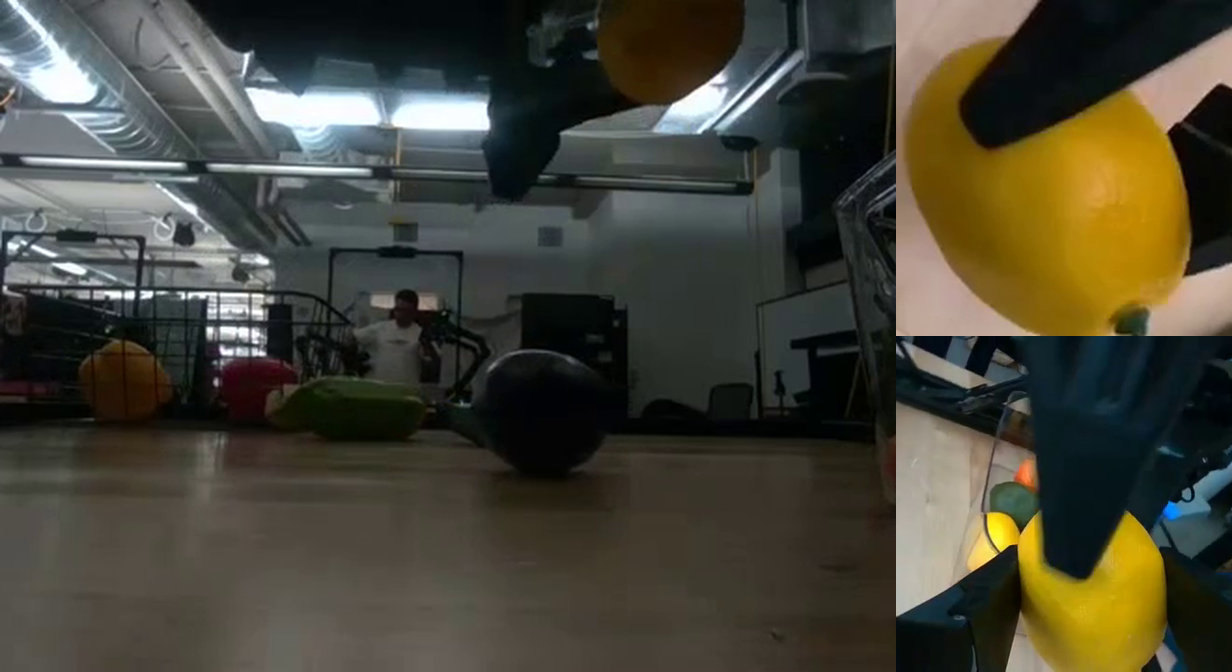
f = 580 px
distance camera to the lemon at (1049, 201) (millimetres) = 101
distance camera to the spot at (1121, 225) (millimetres) = 103
distance camera to the spot at (1049, 322) (millimetres) = 110
distance camera to the spot at (1039, 180) (millimetres) = 101
distance camera to the spot at (948, 18) (millimetres) = 309
distance camera to the spot at (1201, 141) (millimetres) = 165
distance camera to the spot at (1175, 210) (millimetres) = 111
distance from the lemon at (1049, 201) to the spot at (1201, 141) (millimetres) = 76
